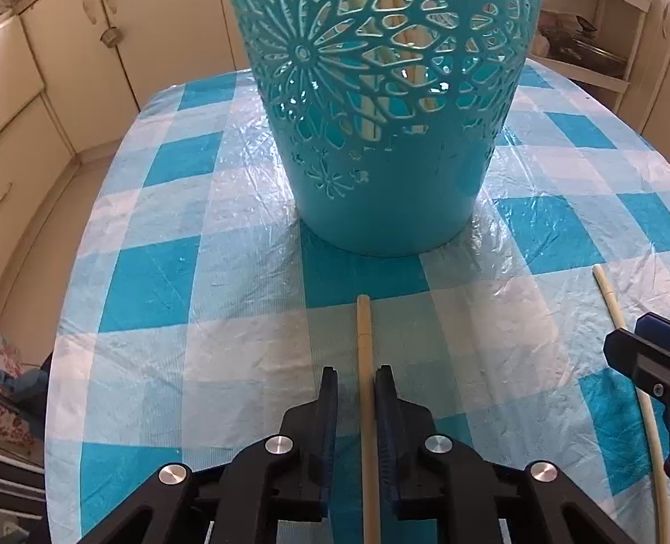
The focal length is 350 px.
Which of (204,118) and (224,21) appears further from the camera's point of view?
(224,21)

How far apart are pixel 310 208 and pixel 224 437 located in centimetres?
10.5

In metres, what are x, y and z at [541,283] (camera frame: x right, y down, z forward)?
(0.100, 0.004, 0.147)

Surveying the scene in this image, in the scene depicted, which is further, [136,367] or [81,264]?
[81,264]

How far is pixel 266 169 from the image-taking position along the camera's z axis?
210 millimetres

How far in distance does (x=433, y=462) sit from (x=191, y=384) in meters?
0.102

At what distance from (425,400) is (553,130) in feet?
0.819

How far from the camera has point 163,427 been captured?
11.8 centimetres

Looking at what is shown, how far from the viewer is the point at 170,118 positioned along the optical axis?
0.269m

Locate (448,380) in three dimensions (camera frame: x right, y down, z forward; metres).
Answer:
(0.043, 0.041, 0.123)

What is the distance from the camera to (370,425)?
0.116m

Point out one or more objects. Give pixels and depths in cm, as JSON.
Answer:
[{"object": "teal cut-out basket", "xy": [388, 94], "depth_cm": 9.1}, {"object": "checked tablecloth", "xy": [242, 274], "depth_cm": 16.2}]

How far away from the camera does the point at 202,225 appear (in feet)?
0.605

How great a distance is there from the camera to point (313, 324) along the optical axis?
0.144 m

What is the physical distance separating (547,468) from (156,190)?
0.247m

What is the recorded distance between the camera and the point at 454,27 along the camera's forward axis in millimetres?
72

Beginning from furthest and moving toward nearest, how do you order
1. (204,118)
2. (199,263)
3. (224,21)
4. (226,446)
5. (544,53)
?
(224,21) > (544,53) > (204,118) > (199,263) > (226,446)

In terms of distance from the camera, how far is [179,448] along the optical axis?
113mm
